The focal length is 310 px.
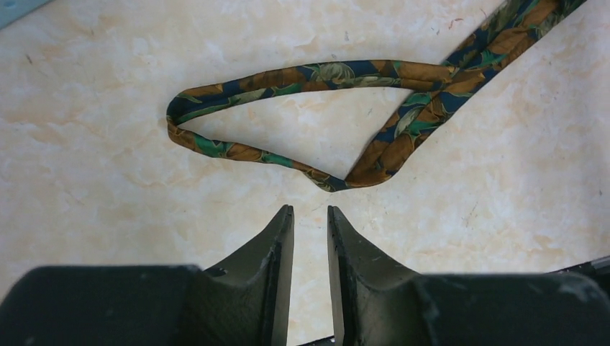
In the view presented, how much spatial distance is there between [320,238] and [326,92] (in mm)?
151

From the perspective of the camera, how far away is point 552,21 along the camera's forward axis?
36.7 centimetres

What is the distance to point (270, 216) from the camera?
314 millimetres

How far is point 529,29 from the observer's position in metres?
0.358

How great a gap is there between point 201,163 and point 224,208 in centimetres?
4.8

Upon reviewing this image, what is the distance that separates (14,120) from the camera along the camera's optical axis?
265 millimetres

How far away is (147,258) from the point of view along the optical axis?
0.291 metres

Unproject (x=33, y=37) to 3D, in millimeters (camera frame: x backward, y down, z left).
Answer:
(-266, -117, 239)

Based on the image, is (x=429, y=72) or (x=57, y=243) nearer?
(x=57, y=243)

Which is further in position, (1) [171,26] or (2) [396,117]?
(2) [396,117]

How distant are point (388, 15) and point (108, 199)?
335 millimetres

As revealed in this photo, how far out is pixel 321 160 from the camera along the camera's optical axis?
0.322 m

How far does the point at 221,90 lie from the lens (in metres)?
0.283

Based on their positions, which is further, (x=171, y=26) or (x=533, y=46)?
(x=533, y=46)

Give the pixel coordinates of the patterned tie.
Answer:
(288, 76)

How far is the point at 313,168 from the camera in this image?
314 millimetres

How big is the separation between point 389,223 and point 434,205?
0.189 feet

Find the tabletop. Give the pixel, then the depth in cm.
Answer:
(108,180), 28.2 cm

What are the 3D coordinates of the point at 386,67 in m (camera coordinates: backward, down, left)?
(-0.311, -0.106, -0.077)
